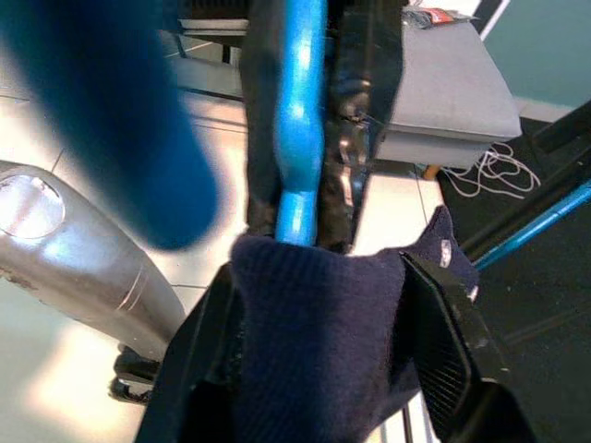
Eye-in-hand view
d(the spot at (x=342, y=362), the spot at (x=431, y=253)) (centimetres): 6
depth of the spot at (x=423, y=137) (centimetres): 100
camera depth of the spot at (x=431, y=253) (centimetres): 12
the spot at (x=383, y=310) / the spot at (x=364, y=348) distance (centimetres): 1
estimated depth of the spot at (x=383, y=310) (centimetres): 8
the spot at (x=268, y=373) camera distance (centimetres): 6
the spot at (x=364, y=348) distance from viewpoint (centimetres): 7
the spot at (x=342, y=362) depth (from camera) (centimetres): 7
